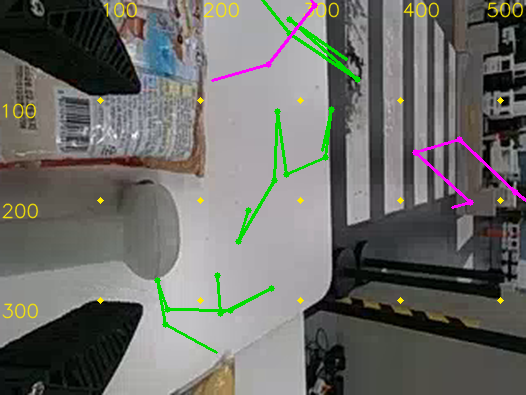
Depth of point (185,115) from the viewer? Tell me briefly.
Roughly 0.9 feet from the viewpoint.
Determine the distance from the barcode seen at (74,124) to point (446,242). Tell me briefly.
Roughly 18.6 feet in a straight line.
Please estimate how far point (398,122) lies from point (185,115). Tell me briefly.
10.8 feet or so.
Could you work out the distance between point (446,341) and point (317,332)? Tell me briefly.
Looks like 2.3 feet.
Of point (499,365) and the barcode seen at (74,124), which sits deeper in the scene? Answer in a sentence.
Point (499,365), it's more distant.
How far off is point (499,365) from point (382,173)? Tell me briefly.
roughly 5.2 feet
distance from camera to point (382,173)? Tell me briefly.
9.5 feet or so.
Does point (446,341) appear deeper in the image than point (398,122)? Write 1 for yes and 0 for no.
0
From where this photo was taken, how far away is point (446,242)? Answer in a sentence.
I'd say 16.8 feet.
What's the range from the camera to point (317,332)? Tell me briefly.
6.9 feet.
